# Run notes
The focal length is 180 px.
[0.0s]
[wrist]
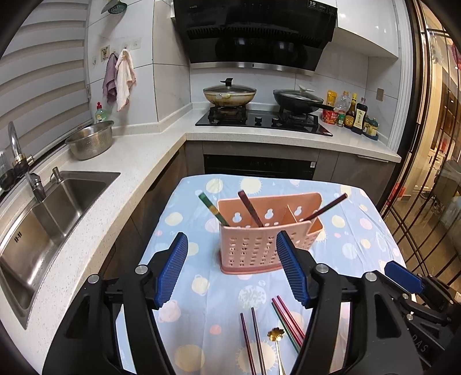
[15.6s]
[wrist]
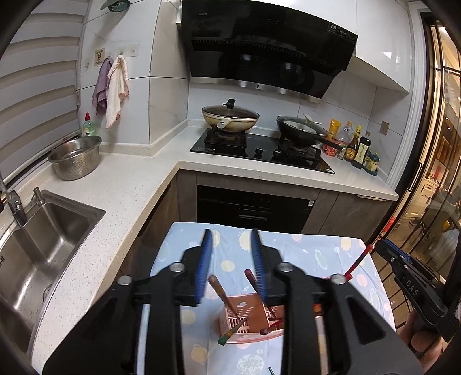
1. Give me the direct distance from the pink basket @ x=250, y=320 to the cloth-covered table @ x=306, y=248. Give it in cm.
about 29 centimetres
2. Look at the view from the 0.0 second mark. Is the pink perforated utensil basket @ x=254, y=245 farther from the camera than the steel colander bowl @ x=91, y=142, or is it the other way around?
the steel colander bowl
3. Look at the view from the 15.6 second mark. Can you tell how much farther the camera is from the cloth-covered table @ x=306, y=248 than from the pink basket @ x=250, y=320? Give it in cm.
about 21 centimetres
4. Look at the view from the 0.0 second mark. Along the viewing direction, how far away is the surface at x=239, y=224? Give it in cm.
about 32 centimetres
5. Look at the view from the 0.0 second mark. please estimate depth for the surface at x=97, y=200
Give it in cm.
about 39 centimetres
